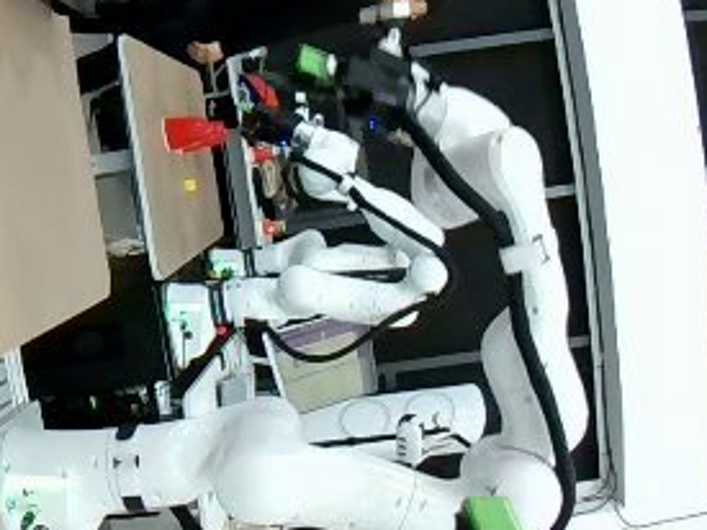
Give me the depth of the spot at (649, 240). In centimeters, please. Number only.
465
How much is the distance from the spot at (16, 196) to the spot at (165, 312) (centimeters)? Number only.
124
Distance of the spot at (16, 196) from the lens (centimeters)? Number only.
98
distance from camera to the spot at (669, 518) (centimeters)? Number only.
476
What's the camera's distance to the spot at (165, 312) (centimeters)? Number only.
220
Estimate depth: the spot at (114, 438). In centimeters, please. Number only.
114
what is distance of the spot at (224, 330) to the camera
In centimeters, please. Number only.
239
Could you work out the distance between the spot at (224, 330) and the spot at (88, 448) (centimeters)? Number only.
127
